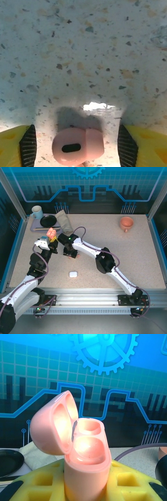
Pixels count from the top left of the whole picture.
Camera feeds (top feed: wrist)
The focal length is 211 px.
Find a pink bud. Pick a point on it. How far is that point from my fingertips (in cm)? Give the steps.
Where the fingertips would meet: at (76, 136), depth ≈ 9.3 cm
Pink bud: at (75, 146), depth ≈ 8.5 cm
Ahead = object depth - fingertip depth = 8.5 - 9.3 = -0.8 cm
Right of the fingertips ≈ -0.1 cm
Down from the fingertips ≈ 0.1 cm
Straight-line distance = √(ahead² + right² + down²) = √((-0.8)² + (-0.1)² + 0.1²) = 0.8 cm
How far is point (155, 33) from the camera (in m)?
0.073
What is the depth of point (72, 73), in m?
0.085
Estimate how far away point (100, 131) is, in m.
0.093
